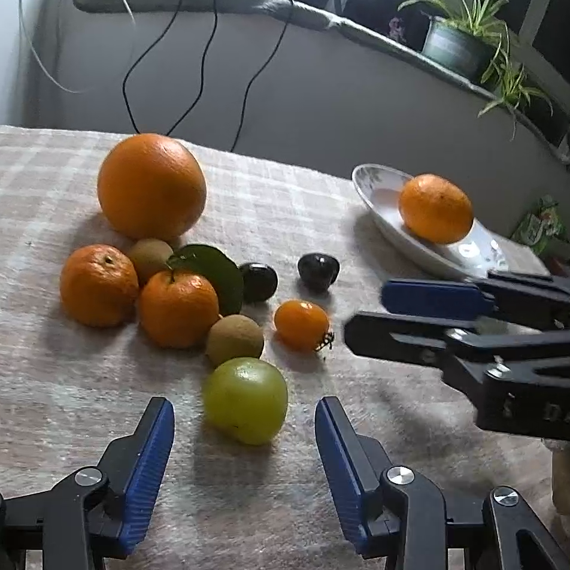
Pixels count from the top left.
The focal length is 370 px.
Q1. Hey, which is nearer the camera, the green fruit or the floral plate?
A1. It's the green fruit.

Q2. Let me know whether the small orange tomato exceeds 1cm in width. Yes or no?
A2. Yes

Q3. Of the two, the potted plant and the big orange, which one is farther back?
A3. I think the potted plant.

